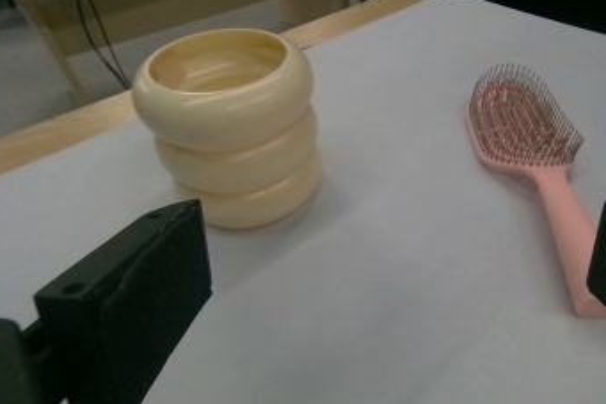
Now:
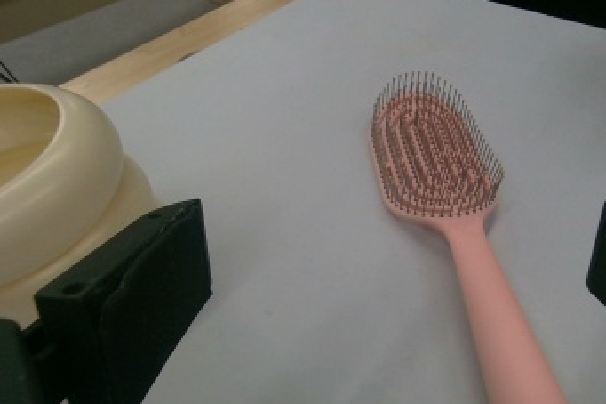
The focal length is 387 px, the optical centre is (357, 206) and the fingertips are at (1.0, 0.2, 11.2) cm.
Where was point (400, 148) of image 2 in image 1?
[493, 120]
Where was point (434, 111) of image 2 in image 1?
[523, 94]
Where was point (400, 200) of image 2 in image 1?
[495, 155]
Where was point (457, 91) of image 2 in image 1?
[544, 82]
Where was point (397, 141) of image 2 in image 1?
[490, 115]
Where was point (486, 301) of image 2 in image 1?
[569, 220]
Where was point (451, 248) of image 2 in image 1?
[538, 187]
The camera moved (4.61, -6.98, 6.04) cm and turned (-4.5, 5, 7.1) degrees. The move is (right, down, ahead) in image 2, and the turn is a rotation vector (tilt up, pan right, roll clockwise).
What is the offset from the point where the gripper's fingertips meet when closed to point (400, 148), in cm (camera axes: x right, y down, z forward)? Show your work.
Same point in image 1: (493, 120)
Lens distortion: small
Without the rotation = (493, 120) rotated by (4.5, -5, -7.1) degrees = (445, 76)
Shift in y = 76 - 148 = -72 px
Pixels from centre = 76 - 206 = -130 px
Depth = (focal length * move down - pixels from centre * move ahead) / shift = (387 * (-6.98) - (-130) * 6.04) / (-72) = (-2701.26 - (-785.2)) / (-72) = -1916.06 / (-72) = 26.6 cm
Right of the camera = (x - centre x) * depth / focal length = (400 - 357) * 26.6 / 387 = 3.0 cm
Down from the camera = (y - centre y) * depth / focal length = (148 - 206) * 26.6 / 387 = -4.0 cm
From the fingertips = (right, down, depth) - fingertips = (3.0, -4.0, 26.6) - (1.0, 0.2, 11.2) = (2.0, -4.2, 15.4) cm
If I closed now, would that point be between the fingertips? no
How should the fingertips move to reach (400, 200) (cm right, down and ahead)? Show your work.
Same point in image 1: (495, 155)
Lens distortion: small
Without the rotation = (495, 155) rotated by (4.5, -5, -7.1) degrees = (451, 111)
Shift in y = 111 - 200 = -89 px
Pixels from centre = 111 - 206 = -95 px
Depth = (focal length * move down - pixels from centre * move ahead) / shift = (387 * (-6.98) - (-95) * 6.04) / (-89) = (-2701.26 - (-573.8)) / (-89) = -2127.46 / (-89) = 23.9 cm
Right of the camera = (x - centre x) * depth / focal length = (400 - 357) * 23.9 / 387 = 2.7 cm
Down from the camera = (y - centre y) * depth / focal length = (200 - 206) * 23.9 / 387 = -0.4 cm
From the fingertips = (right, down, depth) - fingertips = (2.7, -0.4, 23.9) - (1.0, 0.2, 11.2) = (1.7, -0.6, 12.7) cm
If I closed now, would that point be between the fingertips? no
